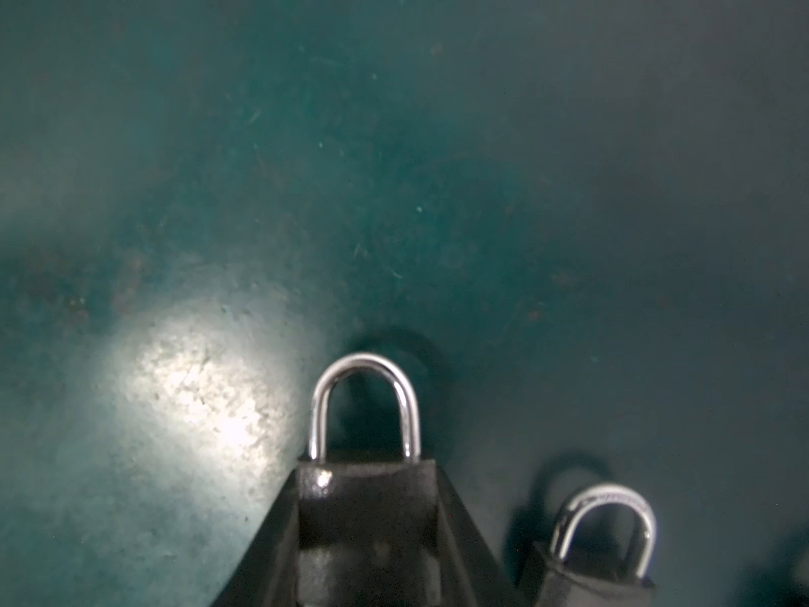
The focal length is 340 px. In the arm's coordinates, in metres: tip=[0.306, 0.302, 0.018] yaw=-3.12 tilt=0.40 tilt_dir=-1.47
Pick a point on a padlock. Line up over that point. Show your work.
Padlock: at (556, 584)
Where the gripper would land: (363, 487)
Offset right in the picture ≈ 0.050 m
Offset up in the picture ≈ -0.021 m
Picture right, in the arm's axes = (cos(yaw), sin(yaw)) = (cos(-3.12), sin(-3.12)) = (-1.000, -0.022)
Picture up, in the arm's axes = (-sin(yaw), cos(yaw)) = (0.022, -1.000)
Move = offset right × picture right + offset up × picture up = 0.050 × (-1.000, -0.022) + (-0.021) × (0.022, -1.000) = (-0.050, 0.020) m
Goal = tip + move = (0.306, 0.302) + (-0.050, 0.020) = (0.256, 0.322) m
Distance to move = √((-0.050)² + 0.020²) = 0.054 m
Lined up before the move (within 0.02 m)? 0.054 ≥ 0.02, so no
